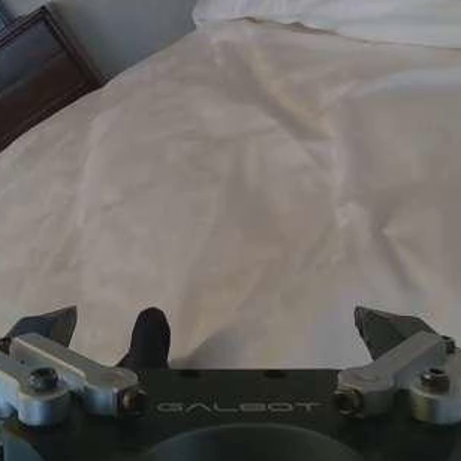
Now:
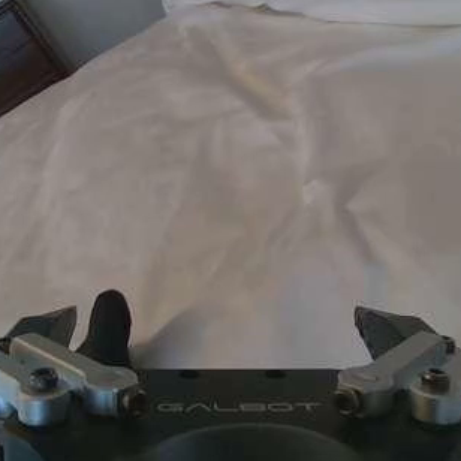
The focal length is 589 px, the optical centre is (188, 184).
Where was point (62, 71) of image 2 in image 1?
[93, 82]
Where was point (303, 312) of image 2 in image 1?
[340, 335]
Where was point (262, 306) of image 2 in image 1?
[300, 327]
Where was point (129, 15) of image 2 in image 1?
[158, 25]
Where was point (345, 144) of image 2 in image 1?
[379, 167]
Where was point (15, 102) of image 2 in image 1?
[45, 110]
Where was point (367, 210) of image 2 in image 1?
[403, 235]
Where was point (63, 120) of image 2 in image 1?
[96, 133]
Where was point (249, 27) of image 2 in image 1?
[281, 44]
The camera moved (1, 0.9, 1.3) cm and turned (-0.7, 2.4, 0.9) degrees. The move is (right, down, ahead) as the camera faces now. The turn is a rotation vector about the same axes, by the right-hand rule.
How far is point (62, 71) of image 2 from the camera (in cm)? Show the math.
Same point in image 1: (93, 82)
Lens distortion: small
Without the rotation = (93, 82) rotated by (0.7, -2.4, -0.9) degrees = (66, 75)
Parallax in x = 66 − 62 = 4 px, too small to triangulate
Depth by eye ≈ 297.4 cm
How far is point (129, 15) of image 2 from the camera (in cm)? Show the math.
Same point in image 1: (158, 25)
Lens distortion: small
Without the rotation = (158, 25) rotated by (0.7, -2.4, -0.9) degrees = (130, 17)
Parallax in y = 17 − 15 = 2 px, too small to triangulate
Depth by eye ≈ 339.1 cm
